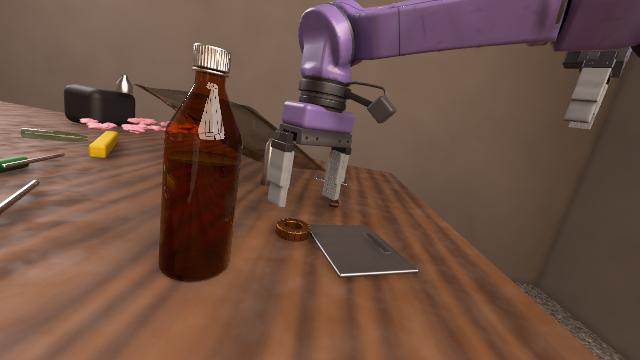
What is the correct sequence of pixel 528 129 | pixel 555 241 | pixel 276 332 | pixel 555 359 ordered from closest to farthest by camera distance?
1. pixel 276 332
2. pixel 555 359
3. pixel 528 129
4. pixel 555 241

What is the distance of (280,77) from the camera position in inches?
69.31

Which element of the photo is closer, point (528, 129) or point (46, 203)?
point (46, 203)

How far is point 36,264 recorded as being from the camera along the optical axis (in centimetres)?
25.0

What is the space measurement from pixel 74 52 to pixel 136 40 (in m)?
0.427

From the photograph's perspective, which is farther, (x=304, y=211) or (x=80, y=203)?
(x=304, y=211)

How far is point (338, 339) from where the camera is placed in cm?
23.0

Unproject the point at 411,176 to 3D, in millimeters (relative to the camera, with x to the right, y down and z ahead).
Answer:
(643, -25, 1893)

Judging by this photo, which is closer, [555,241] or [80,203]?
[80,203]

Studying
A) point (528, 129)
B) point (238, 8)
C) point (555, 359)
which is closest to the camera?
point (555, 359)

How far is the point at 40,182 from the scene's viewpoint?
423 millimetres

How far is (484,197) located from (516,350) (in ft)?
6.333

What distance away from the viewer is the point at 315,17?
311mm

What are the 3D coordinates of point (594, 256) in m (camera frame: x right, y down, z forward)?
(1.718, 0.479, 1.686)

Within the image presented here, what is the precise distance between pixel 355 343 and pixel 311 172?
25.56 inches

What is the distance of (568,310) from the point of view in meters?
1.784

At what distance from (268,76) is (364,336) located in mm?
1767

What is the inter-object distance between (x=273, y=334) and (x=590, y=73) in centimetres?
52.8

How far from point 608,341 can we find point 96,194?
244.8 centimetres

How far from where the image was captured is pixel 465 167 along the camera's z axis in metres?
1.869

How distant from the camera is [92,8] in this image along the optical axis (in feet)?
5.549

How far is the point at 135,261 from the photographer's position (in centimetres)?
28.0

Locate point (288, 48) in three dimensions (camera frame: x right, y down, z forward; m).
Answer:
(-0.201, -0.839, 1.719)
